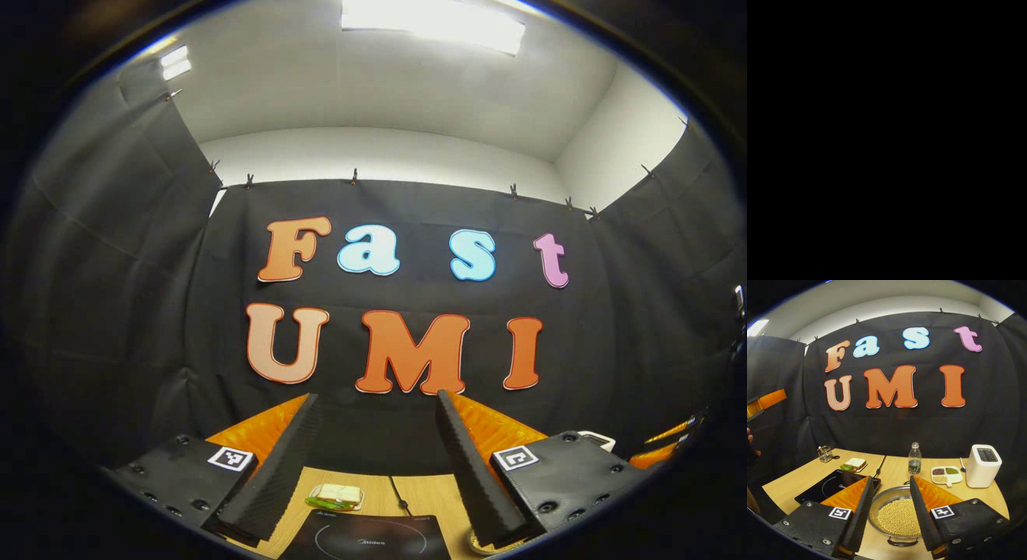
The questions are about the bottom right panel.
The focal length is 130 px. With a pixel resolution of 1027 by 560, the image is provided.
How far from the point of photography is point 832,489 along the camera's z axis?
0.380 metres

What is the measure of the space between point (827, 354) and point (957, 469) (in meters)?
1.336

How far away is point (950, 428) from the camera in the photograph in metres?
0.726

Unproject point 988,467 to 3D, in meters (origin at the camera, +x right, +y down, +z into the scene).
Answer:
(0.372, 0.196, 0.310)

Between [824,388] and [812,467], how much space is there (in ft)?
2.356

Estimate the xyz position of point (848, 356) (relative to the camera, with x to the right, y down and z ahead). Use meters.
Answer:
(-0.295, -0.554, 0.816)

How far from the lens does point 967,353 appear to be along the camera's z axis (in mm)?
563

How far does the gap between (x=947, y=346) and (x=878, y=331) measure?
1.692ft

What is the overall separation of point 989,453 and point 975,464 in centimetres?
11.2

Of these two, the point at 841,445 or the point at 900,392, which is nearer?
the point at 900,392

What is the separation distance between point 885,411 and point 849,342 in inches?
28.02

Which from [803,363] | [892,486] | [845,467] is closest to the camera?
[892,486]

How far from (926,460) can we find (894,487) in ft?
1.296

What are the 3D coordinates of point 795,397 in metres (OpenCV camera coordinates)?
(-0.815, -0.232, 0.879)

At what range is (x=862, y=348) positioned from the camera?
0.773 metres

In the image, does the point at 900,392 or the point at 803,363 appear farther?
the point at 803,363

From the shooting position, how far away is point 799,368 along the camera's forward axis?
884mm

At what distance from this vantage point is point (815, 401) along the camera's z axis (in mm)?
1009

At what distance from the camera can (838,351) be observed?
32.41 inches

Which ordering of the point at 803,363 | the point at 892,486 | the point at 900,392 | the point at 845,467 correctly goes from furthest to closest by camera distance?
the point at 803,363, the point at 900,392, the point at 845,467, the point at 892,486

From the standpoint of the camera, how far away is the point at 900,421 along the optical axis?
825 millimetres

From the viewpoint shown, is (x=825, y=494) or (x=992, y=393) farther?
(x=992, y=393)

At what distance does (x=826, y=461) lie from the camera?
2.263 ft
